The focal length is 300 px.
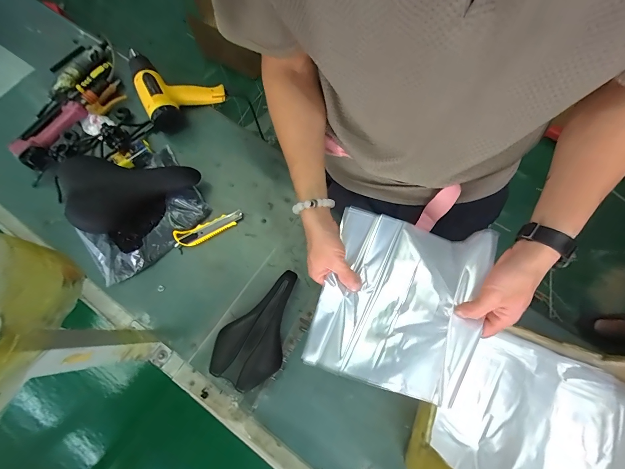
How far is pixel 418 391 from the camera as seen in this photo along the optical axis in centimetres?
39.8

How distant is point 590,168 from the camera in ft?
1.145

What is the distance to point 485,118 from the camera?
32.5 centimetres

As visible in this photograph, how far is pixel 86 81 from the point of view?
83.0cm

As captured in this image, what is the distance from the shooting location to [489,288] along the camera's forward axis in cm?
38.1

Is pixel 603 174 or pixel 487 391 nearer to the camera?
pixel 603 174

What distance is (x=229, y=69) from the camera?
6.391 feet

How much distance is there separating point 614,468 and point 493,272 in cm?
49.2

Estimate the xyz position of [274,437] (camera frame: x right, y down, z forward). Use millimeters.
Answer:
(-71, 378, 563)

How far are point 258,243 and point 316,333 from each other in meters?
0.294

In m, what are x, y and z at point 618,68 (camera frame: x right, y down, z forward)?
(0.264, -0.143, 0.260)

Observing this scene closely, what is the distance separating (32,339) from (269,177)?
1.704 feet

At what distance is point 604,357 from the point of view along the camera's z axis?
1.618ft

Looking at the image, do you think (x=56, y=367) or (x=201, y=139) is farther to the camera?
(x=201, y=139)

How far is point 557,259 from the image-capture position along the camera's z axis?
36.0cm

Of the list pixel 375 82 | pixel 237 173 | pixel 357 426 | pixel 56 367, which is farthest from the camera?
pixel 237 173

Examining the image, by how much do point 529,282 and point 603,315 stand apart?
144.0 centimetres

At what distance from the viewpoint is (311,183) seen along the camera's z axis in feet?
1.473

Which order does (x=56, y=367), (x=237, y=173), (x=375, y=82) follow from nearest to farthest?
(x=375, y=82) < (x=56, y=367) < (x=237, y=173)

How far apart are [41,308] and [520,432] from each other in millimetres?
774

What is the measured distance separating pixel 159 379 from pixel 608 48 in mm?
1086

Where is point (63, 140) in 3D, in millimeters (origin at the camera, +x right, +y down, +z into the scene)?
(-593, -223, 718)

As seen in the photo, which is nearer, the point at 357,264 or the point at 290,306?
the point at 357,264
